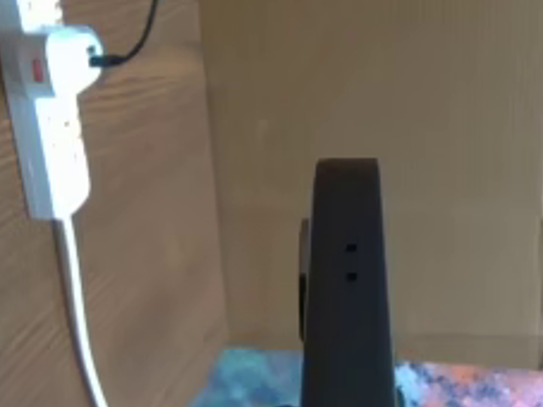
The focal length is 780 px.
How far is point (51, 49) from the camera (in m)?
0.554
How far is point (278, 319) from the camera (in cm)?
108.4
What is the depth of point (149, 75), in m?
0.824
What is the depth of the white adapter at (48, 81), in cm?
56.1
